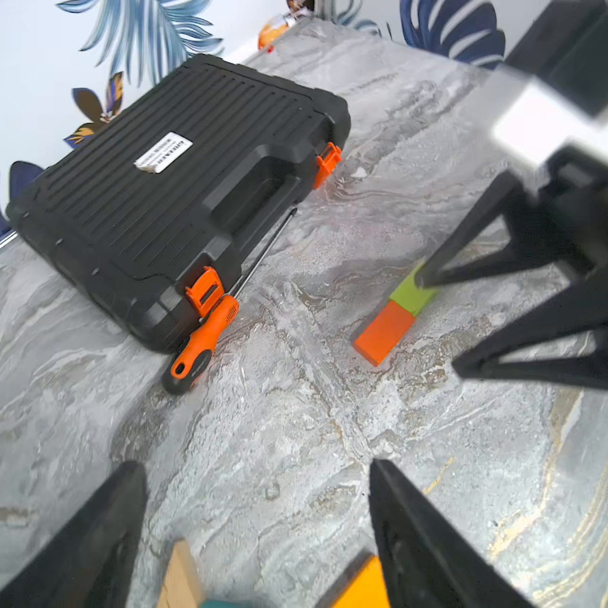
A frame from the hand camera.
What is the lateral distance, with direction, from the gripper tips to the yellow block at (364, 583)? No need to be exact.
8 centimetres to the right
What is the lateral distance, with direction, from the gripper tips to the green block at (415, 305)? No need to be exact.
16 centimetres to the right
What is the lateral distance, with direction, from the gripper tips to the orange block at (391, 324)? No need to be exact.
13 centimetres to the right
up or down in the cam view to aim at the yellow block at (364, 583)
down
